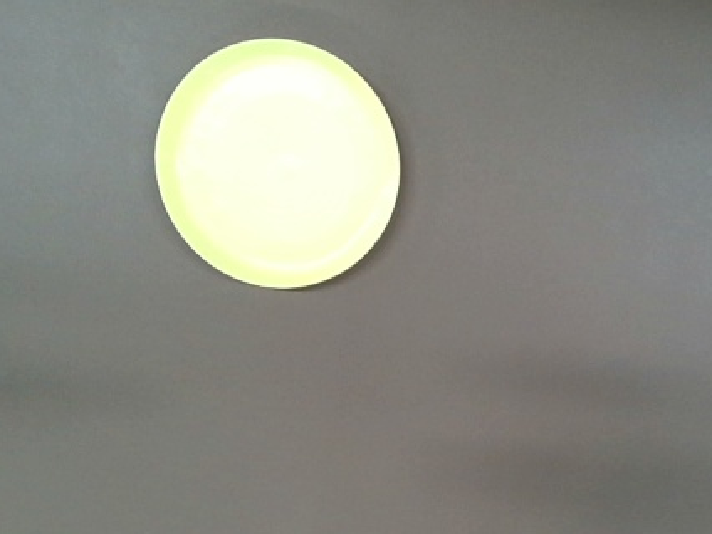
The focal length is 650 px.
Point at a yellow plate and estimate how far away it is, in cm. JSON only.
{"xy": [277, 145], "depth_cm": 50.5}
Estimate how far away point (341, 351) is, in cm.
54.8
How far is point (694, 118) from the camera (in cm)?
52.4
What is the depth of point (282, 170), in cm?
50.9
